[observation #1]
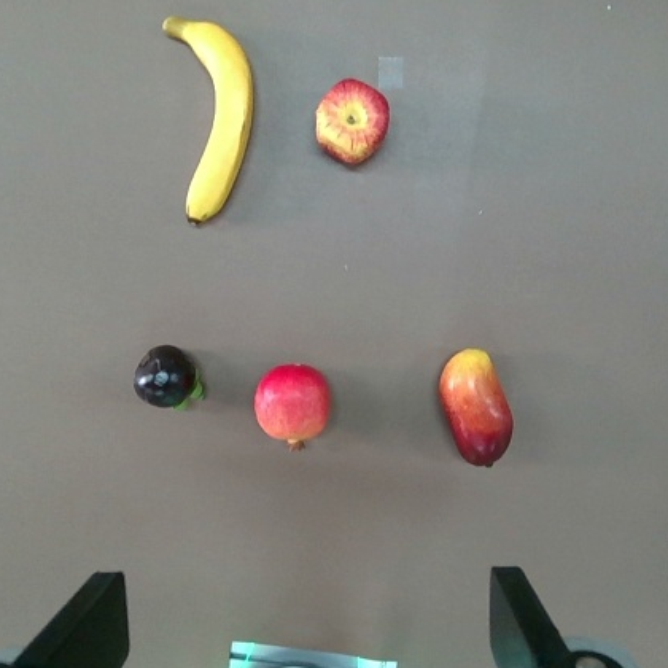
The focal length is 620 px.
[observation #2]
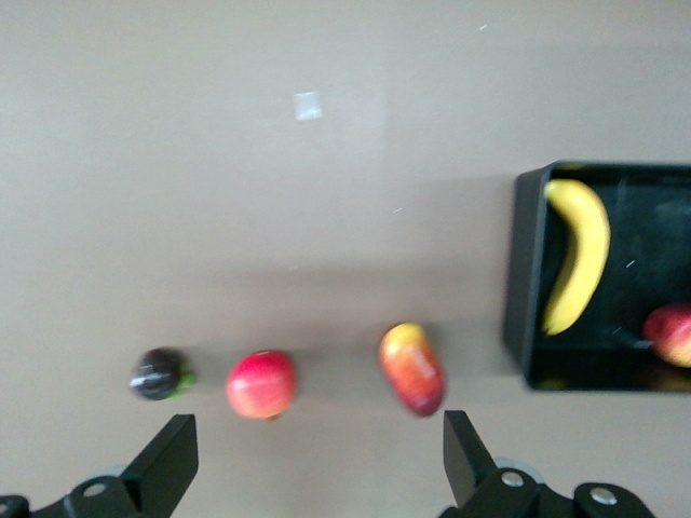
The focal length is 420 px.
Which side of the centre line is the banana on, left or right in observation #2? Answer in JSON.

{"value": "right"}

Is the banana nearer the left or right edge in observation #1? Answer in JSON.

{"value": "left"}

